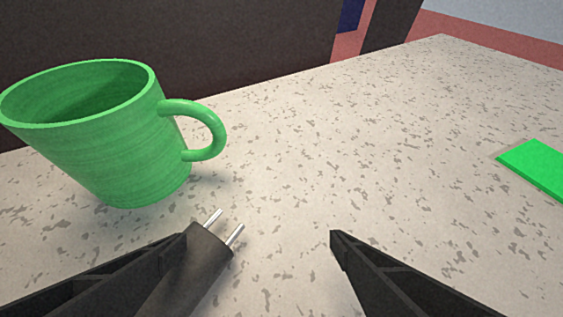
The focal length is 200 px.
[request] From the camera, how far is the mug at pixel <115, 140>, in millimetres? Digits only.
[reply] 103
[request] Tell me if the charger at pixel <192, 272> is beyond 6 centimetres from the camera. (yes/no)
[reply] Yes.
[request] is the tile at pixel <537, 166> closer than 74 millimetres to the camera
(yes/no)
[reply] No.
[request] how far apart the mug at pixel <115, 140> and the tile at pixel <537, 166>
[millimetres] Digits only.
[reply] 336
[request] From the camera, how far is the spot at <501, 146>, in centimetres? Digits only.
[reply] 20.6
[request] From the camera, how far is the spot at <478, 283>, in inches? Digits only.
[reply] 4.8
